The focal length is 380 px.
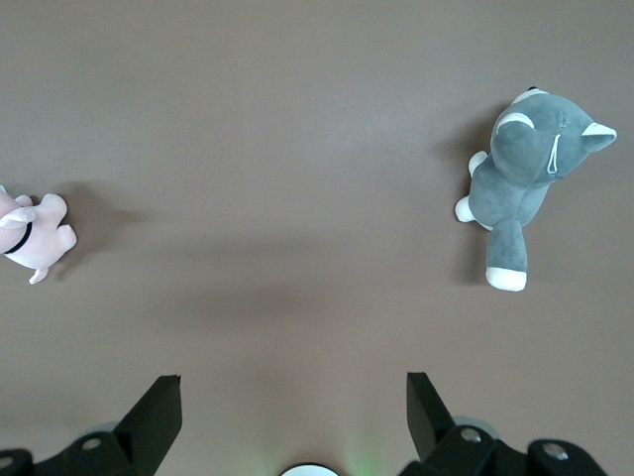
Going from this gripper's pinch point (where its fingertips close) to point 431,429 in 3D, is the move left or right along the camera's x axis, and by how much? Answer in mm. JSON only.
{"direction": "right", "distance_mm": 44}

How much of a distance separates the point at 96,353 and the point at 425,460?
2.457ft

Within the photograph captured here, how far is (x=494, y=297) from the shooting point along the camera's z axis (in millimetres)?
643

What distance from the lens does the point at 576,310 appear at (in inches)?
25.26

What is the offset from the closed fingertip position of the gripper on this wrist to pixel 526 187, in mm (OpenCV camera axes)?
(285, -128, 341)

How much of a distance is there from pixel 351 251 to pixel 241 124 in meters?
0.27

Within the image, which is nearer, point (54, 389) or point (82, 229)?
point (82, 229)

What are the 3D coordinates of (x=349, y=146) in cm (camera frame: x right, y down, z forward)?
(4.7, -14.8, 60.9)

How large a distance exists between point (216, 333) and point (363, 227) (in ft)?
1.03

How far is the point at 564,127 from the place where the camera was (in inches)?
17.63

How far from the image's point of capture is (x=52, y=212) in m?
0.60

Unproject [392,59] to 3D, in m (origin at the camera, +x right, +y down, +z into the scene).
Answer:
(0.112, -0.275, 0.584)

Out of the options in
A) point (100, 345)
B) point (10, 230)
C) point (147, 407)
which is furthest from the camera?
point (100, 345)

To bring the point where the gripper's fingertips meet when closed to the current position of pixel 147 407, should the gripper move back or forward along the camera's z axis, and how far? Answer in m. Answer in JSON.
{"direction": "back", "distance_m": 0.040}

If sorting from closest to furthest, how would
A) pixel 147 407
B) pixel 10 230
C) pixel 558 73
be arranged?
pixel 147 407 < pixel 10 230 < pixel 558 73

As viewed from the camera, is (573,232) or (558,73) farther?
(573,232)

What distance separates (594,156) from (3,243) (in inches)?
34.74

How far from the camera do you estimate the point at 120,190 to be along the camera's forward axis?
0.63 meters

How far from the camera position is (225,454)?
71.0cm

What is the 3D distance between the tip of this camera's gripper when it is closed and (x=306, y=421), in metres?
0.59

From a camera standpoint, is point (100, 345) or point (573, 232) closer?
point (573, 232)

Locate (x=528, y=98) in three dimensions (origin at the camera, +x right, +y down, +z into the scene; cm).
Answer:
(26.3, -17.7, 47.8)

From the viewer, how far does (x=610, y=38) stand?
56.8cm

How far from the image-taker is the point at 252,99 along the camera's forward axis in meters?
0.60

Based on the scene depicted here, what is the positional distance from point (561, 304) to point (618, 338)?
0.387 feet

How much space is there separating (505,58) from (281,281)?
0.49 m

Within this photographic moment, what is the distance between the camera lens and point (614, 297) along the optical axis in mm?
635
